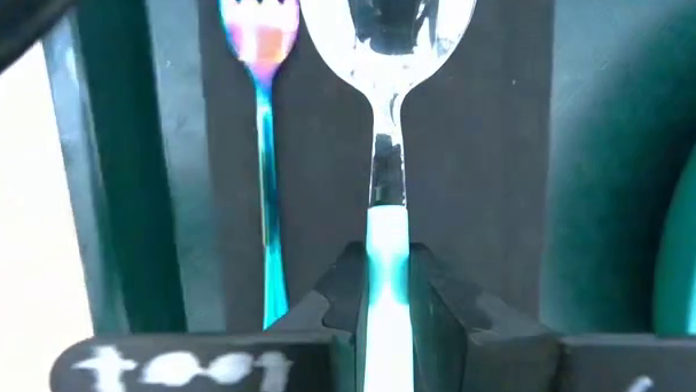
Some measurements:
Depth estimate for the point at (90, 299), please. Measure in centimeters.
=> 11.8 centimetres
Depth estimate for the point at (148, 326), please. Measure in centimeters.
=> 12.5 centimetres
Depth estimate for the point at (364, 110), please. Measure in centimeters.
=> 13.4 centimetres
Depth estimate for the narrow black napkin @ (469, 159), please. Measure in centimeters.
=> 14.4 centimetres
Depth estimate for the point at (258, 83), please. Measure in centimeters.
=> 12.7 centimetres
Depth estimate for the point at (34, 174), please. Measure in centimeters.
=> 12.4 centimetres
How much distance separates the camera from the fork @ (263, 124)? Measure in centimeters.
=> 13.0 centimetres
